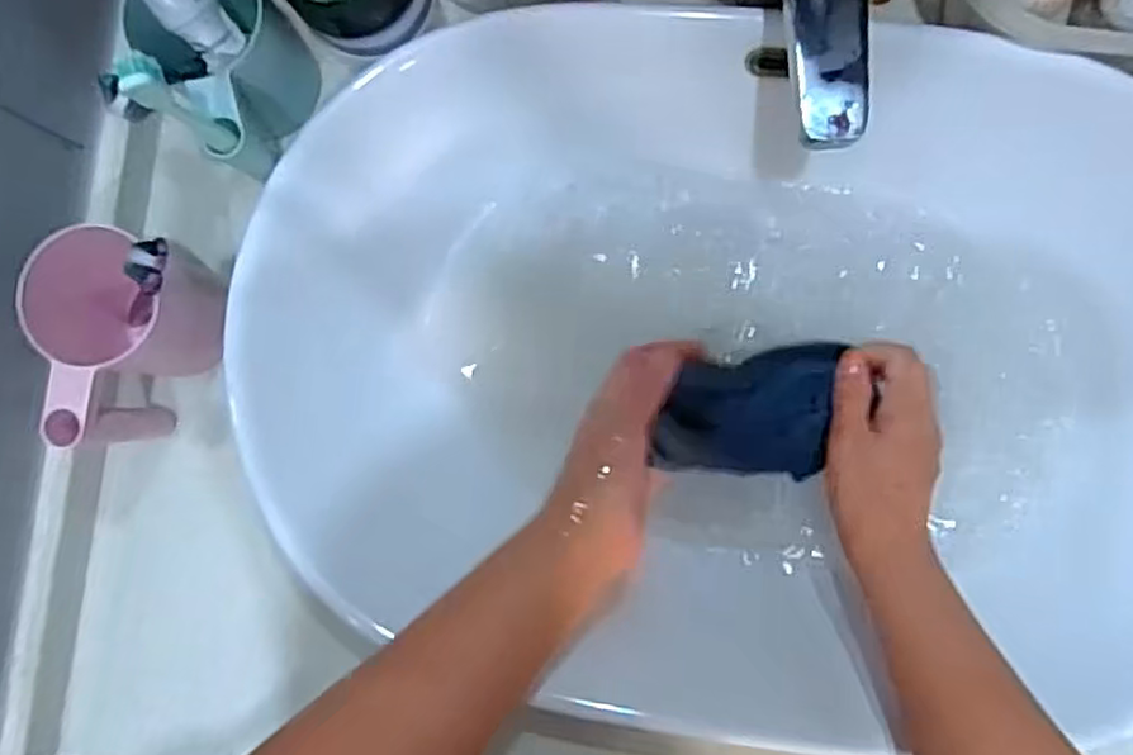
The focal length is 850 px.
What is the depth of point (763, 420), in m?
0.47
